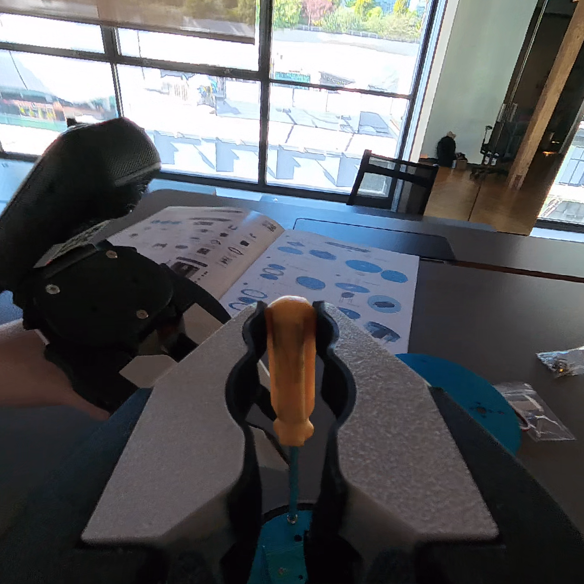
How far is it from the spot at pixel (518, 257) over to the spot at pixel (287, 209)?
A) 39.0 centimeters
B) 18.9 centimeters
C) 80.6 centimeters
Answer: A
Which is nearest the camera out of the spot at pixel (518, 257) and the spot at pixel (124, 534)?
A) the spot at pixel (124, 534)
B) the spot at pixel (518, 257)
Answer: A
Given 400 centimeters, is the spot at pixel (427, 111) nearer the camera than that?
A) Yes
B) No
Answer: A
